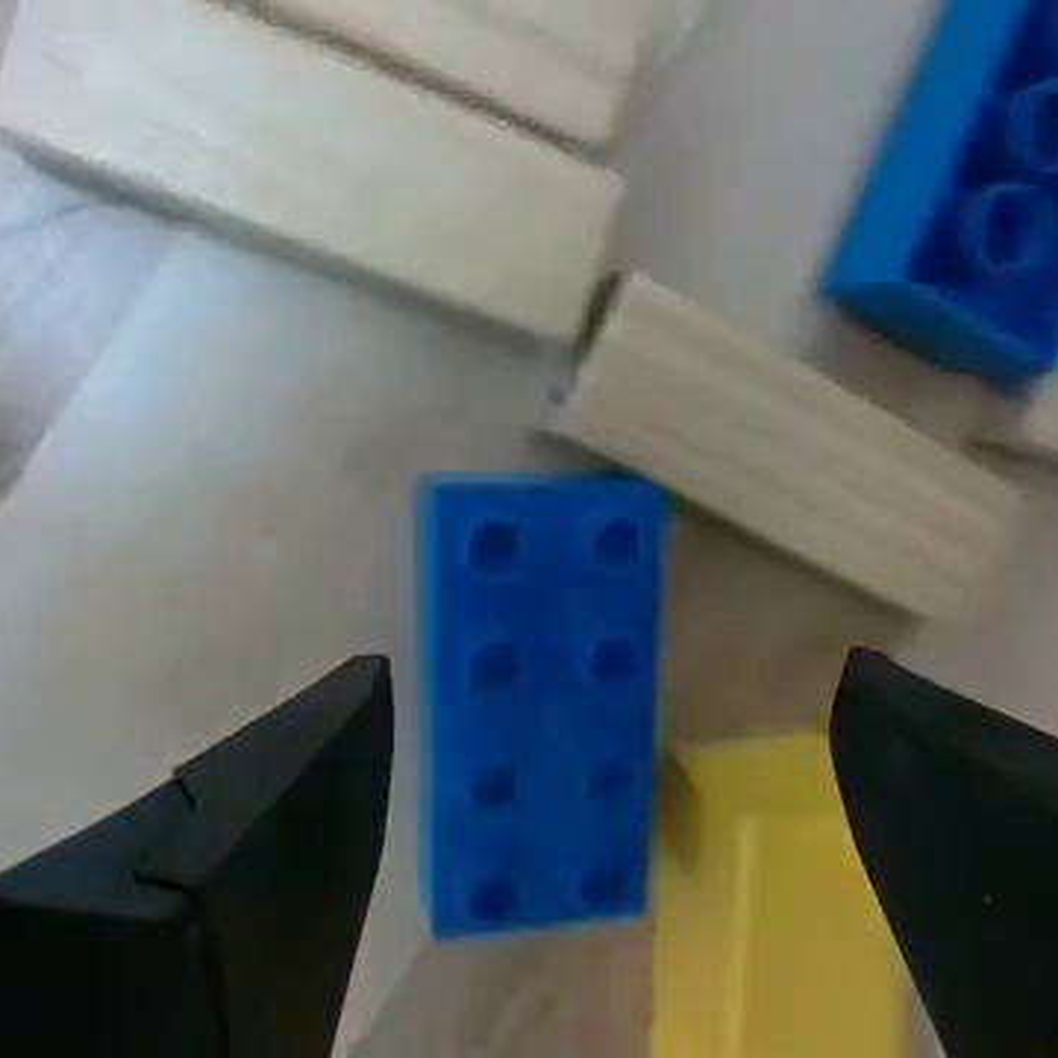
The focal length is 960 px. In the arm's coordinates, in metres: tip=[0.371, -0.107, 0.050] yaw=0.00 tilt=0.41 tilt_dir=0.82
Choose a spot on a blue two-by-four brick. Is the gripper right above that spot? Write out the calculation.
Blue two-by-four brick: pixel (542, 706)
Spot straight below the gripper: (554, 672)
Gap right in the picture ≈ -0.002 m
Gap up in the picture ≈ -0.004 m
Picture right, in the arm's axes = (cos(yaw), sin(yaw)) = (cos(0.00), sin(0.00)) = (1.000, 0.000)
Picture up, in the arm's axes = (-sin(yaw), cos(yaw)) = (0.000, 1.000)
Move = gap right × picture right + gap up × picture up = -0.002 × (1.000, 0.000) + (-0.004) × (0.000, 1.000) = (-0.002, -0.004) m
Target = tip + move = (0.371, -0.107) + (-0.002, -0.004) = (0.369, -0.111) m
Distance to move = √((-0.002)² + (-0.004)²) = 0.004 m
Lined up (within 0.02 m)? 0.004 < 0.02, so yes
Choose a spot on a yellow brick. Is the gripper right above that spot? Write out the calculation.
Yellow brick: pixel (762, 897)
Spot straight below the gripper: (554, 672)
Gap right in the picture ≈ 0.027 m
Gap up in the picture ≈ -0.031 m
Picture right, in the arm's axes = (cos(yaw), sin(yaw)) = (cos(0.00), sin(0.00)) = (1.000, 0.000)
Picture up, in the arm's axes = (-sin(yaw), cos(yaw)) = (0.000, 1.000)
Move = gap right × picture right + gap up × picture up = 0.027 × (1.000, 0.000) + (-0.031) × (0.000, 1.000) = (0.027, -0.031) m
Target = tip + move = (0.371, -0.107) + (0.027, -0.031) = (0.398, -0.138) m
Distance to move = √(0.027² + (-0.031)²) = 0.041 m
Lined up (within 0.02 m)? 0.041 ≥ 0.02, so no
